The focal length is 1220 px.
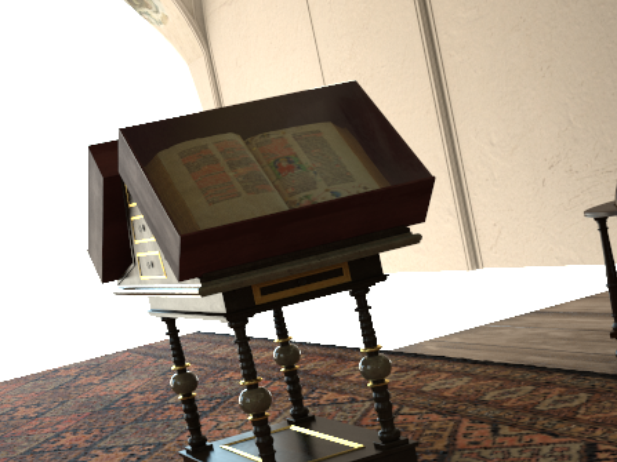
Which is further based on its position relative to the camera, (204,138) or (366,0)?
(366,0)

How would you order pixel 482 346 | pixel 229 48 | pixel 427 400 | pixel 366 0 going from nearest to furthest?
pixel 427 400
pixel 482 346
pixel 366 0
pixel 229 48

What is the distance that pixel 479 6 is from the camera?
47.0 ft

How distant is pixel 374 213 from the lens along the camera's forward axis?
5672mm

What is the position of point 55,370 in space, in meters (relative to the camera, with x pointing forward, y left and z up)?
(14.00, 2.94, -1.62)

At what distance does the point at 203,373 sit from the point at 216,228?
603cm

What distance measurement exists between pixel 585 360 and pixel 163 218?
3826 mm

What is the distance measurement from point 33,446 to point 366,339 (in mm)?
4117

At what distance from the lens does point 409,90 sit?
16.0 metres

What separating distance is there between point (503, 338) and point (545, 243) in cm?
454

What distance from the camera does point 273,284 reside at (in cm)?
567

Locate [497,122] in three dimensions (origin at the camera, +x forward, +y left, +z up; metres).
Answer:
(14.48, -2.14, 1.23)

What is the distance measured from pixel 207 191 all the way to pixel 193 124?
1.58 feet

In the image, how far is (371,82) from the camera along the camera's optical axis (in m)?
16.9

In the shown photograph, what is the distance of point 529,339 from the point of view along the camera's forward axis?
9.42 m

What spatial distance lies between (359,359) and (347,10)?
8162 millimetres

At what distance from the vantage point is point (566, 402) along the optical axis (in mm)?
6935

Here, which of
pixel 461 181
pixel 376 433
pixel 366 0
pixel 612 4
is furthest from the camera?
pixel 366 0

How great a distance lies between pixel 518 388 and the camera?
7.58m

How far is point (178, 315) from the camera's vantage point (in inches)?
247

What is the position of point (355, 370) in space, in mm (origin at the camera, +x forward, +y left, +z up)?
(9518, -362, -1083)

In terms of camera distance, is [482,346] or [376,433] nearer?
[376,433]
